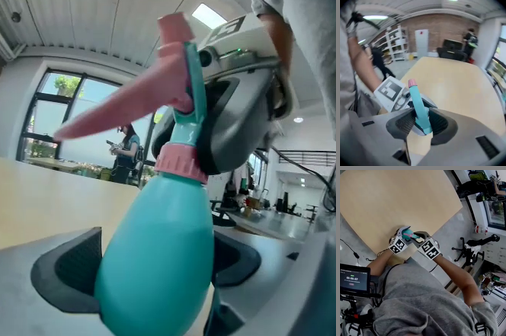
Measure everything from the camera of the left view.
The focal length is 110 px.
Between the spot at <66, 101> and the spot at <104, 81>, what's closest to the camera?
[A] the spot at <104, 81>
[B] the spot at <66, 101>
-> B
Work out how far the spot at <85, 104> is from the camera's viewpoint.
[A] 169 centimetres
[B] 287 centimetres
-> A
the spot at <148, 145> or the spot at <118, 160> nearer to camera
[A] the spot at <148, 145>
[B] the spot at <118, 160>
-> B
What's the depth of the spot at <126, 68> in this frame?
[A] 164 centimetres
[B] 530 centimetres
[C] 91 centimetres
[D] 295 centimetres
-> A
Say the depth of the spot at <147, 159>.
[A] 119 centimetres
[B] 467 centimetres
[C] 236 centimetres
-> C
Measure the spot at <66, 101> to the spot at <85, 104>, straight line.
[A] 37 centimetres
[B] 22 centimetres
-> A
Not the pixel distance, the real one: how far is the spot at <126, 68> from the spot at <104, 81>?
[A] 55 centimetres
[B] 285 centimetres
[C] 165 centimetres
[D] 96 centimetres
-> A
